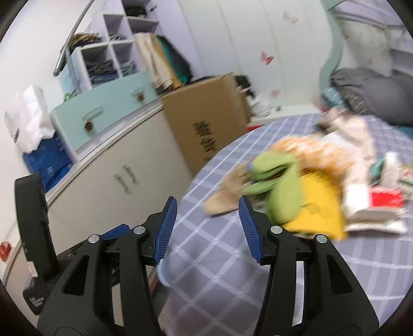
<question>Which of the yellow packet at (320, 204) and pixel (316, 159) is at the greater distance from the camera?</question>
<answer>pixel (316, 159)</answer>
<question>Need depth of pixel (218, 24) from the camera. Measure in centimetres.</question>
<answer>109.8 cm</answer>
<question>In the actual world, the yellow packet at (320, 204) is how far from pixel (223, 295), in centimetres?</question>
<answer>13.0 cm</answer>
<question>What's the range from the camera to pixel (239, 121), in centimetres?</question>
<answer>94.1 cm</answer>
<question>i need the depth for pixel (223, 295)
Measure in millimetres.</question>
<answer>115 mm</answer>
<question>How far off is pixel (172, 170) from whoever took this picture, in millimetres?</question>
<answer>1071 mm</answer>
